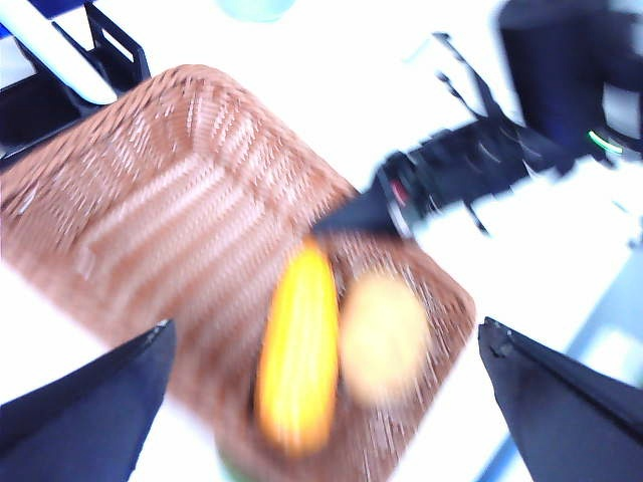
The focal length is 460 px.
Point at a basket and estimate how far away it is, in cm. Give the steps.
Position in the image: (162, 222)
Opposite edges: (178, 345), (331, 169)
Span in the image = √((331 - 178)² + (345 - 169)²) = 233 px
Real span ≈ 17.8 cm
Distance = focal length · real span / span in the image = 460 · 17.8 / 233 = 35.1 cm
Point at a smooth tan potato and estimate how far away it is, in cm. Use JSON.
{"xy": [384, 336], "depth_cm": 31.4}
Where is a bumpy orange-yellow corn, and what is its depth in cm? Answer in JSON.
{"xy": [296, 346], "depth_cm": 29.0}
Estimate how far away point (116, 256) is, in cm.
35.4
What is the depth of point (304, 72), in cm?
62.8
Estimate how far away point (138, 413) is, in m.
0.08
